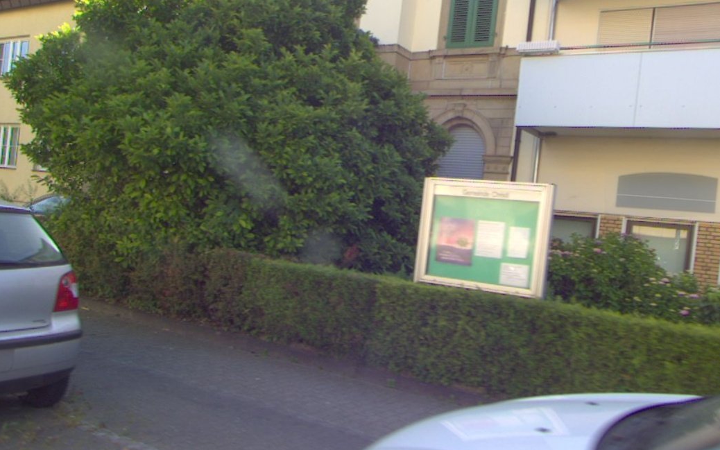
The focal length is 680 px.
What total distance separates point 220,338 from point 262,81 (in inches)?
122

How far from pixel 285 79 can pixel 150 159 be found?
82.1 inches

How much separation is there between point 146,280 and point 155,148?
6.25ft

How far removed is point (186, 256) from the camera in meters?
8.32

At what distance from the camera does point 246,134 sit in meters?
8.21

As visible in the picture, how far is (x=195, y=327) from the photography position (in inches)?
323

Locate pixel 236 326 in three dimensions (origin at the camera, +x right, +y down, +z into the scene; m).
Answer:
(-1.42, 1.14, 7.96)

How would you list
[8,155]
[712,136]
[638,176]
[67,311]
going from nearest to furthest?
[67,311] → [712,136] → [638,176] → [8,155]

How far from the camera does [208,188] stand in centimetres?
809

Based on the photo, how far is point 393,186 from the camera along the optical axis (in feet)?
30.9

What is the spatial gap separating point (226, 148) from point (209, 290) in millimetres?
1567

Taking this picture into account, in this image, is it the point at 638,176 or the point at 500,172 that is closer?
the point at 638,176

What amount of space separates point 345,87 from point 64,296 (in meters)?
5.07

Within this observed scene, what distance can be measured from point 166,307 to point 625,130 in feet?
27.1

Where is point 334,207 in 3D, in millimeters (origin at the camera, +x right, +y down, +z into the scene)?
(-301, -202, 8425)

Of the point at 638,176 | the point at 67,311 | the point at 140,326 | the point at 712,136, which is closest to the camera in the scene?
the point at 67,311

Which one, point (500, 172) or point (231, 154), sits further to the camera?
point (500, 172)

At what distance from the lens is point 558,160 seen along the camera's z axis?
43.8 feet

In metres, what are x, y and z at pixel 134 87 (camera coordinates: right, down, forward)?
(-2.63, -1.55, 8.30)

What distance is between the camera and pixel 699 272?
461 inches

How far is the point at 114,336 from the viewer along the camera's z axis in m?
7.81

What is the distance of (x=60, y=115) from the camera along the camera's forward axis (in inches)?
334

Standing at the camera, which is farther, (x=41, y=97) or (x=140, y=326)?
(x=41, y=97)
